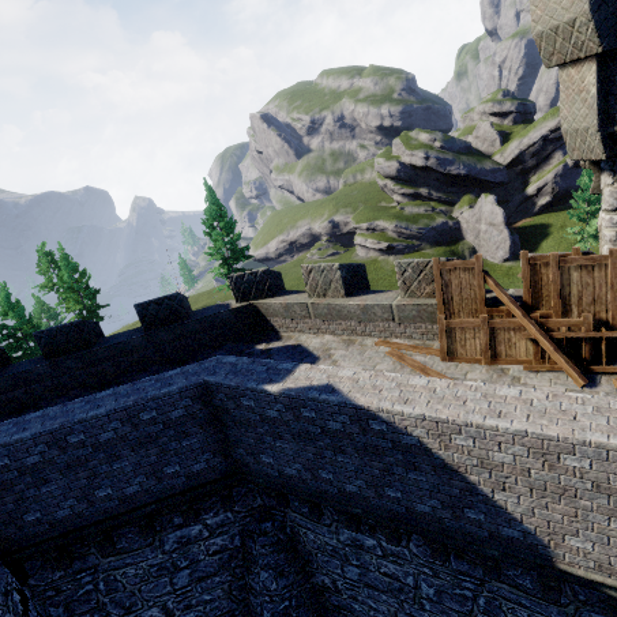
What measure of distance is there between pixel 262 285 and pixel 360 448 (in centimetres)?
703

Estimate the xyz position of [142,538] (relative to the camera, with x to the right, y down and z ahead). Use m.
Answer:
(-4.02, 5.62, 11.23)

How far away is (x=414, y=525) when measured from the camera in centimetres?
801

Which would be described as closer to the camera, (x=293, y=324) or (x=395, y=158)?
(x=293, y=324)

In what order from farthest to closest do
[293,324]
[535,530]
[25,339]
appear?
[25,339], [293,324], [535,530]

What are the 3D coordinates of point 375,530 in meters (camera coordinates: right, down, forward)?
(1.49, 4.83, 9.65)

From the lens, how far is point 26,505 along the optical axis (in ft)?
33.1

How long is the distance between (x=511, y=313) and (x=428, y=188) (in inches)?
2272

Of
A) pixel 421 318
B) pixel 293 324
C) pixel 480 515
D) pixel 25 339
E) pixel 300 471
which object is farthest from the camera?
pixel 25 339

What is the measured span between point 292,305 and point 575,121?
838cm

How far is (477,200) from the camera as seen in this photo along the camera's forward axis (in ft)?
196

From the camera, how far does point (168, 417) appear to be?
10.0m

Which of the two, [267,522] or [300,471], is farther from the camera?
[267,522]

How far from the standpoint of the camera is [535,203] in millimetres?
58568

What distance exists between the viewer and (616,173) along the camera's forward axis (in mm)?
7807

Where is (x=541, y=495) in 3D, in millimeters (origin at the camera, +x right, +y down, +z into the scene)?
(3419, 2720, 6263)

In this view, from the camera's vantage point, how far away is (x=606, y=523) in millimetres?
5866

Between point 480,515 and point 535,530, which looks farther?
point 480,515

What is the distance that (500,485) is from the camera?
661 cm

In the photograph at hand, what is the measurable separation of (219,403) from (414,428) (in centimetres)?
468

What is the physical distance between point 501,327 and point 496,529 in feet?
13.0

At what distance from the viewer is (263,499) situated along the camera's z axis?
458 inches

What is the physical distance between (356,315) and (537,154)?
58185 mm
